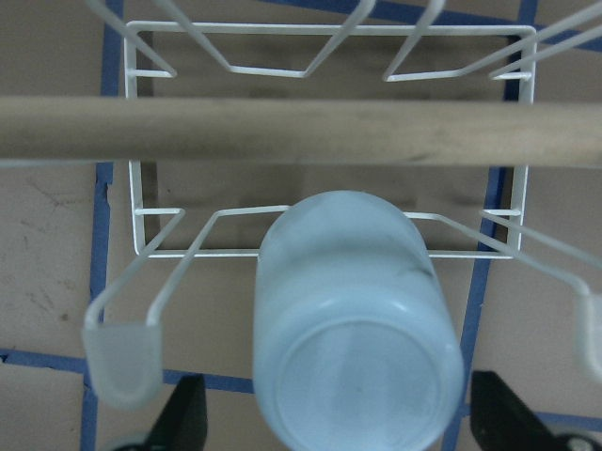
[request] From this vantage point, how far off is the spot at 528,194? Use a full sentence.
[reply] The distance between the camera and the spot at 528,194 comes out to 10.6 inches.
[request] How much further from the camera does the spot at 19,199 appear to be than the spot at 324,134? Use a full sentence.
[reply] Taking the spot at 324,134 as the reference, the spot at 19,199 is farther away by 6.9 inches.
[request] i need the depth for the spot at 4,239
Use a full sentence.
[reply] Relative to the camera, the spot at 4,239 sits at a depth of 10.6 inches.
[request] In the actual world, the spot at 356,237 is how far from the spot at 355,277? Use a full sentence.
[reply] As the crow flies, the spot at 356,237 to the spot at 355,277 is 1.0 inches.
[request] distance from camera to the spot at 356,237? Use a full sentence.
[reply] From the lens, the spot at 356,237 is about 5.4 inches away.
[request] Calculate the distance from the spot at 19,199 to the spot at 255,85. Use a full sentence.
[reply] The actual distance between the spot at 19,199 and the spot at 255,85 is close to 6.3 inches.
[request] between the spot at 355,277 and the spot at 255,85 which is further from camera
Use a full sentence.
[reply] When the spot at 355,277 and the spot at 255,85 are compared by camera distance, the farther is the spot at 255,85.
